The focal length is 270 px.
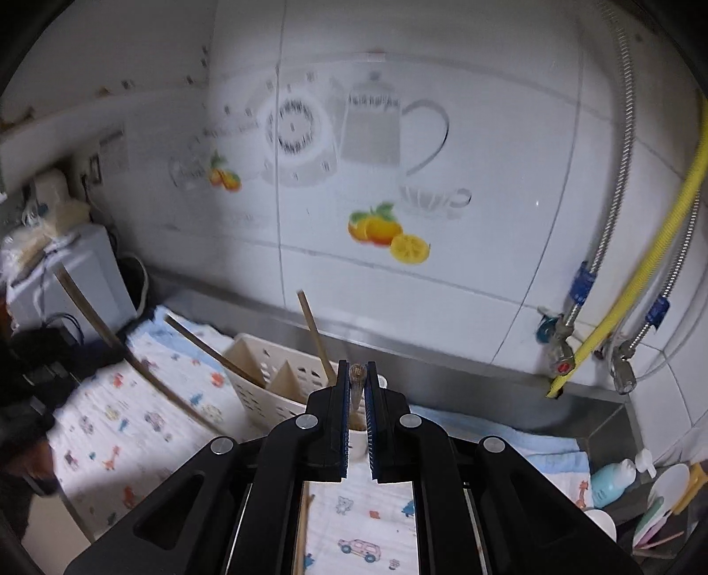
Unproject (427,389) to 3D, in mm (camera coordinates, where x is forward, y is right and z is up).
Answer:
(390, 113, -136)

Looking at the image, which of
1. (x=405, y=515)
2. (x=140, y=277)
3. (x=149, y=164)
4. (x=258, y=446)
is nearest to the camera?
(x=258, y=446)

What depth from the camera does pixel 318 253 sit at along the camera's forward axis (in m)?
0.353

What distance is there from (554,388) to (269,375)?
1.415 ft

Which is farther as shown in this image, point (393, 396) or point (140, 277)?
point (140, 277)

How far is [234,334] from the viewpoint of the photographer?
0.473 metres

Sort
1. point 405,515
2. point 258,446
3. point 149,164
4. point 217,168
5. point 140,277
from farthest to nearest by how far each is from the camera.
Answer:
1. point 140,277
2. point 149,164
3. point 217,168
4. point 405,515
5. point 258,446

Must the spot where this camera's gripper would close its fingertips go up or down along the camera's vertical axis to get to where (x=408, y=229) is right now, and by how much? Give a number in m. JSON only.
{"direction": "up", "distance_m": 0.117}

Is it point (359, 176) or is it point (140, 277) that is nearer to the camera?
point (359, 176)

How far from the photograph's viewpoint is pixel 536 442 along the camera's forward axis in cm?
34.3

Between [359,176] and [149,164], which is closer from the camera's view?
[359,176]

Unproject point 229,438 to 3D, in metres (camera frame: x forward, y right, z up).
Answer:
(0.069, -0.038, -0.042)

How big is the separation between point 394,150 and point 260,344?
0.280 metres

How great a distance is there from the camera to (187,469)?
53 mm

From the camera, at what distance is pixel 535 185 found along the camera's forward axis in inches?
8.46

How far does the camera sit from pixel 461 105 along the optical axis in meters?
0.198

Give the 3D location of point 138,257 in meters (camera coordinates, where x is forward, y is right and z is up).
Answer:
(0.526, -0.544, 0.110)

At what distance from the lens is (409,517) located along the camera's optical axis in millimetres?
270

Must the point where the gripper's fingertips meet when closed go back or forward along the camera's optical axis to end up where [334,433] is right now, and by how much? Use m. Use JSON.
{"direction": "back", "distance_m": 0.053}

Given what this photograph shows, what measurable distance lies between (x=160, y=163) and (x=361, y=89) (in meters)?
0.372

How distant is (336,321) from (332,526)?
0.298 meters

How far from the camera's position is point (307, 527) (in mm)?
254

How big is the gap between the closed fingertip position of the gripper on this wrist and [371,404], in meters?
0.037

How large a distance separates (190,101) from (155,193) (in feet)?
0.673

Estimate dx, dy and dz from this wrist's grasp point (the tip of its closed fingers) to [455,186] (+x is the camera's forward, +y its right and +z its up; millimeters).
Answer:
(121, 104, 154)

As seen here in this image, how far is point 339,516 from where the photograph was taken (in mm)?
272

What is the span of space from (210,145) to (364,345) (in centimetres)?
37.0
